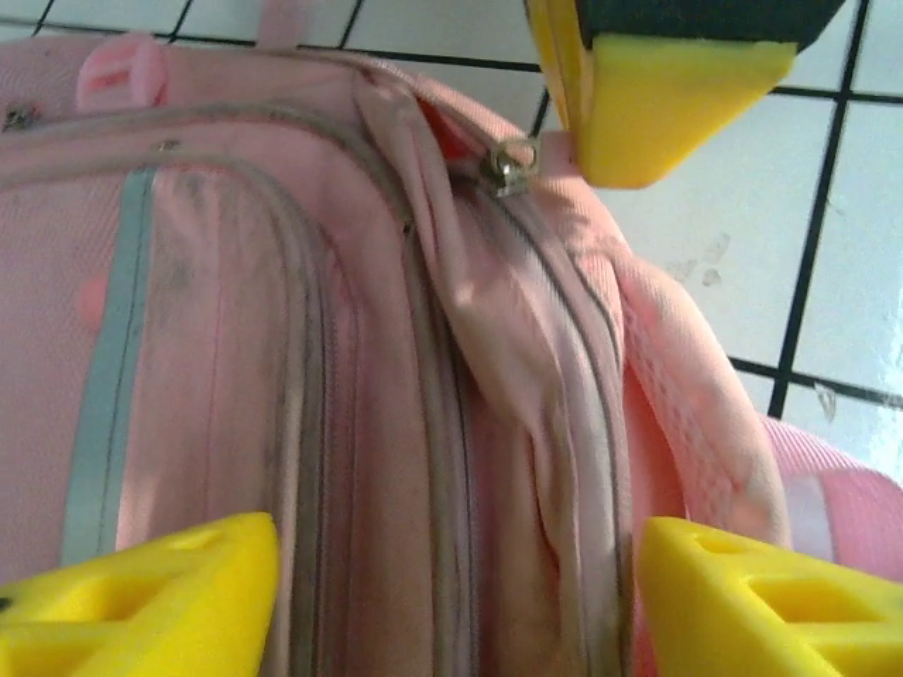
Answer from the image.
Q: Is the backpack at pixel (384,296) sitting left or right of the fingertips?
A: Left.
Q: camera to the backpack distance pls
Measure in inches. No need to be exact. Don't use digits.
A: Five inches.
